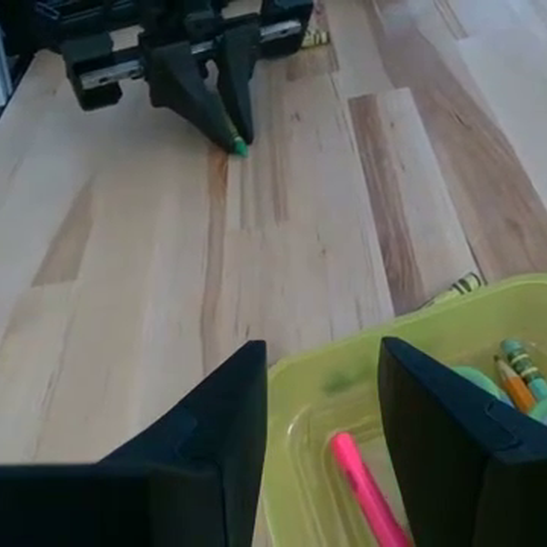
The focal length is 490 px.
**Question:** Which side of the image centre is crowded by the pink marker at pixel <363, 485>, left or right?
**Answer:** right

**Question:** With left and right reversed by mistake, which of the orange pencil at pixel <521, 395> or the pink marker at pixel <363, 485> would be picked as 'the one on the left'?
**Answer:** the orange pencil

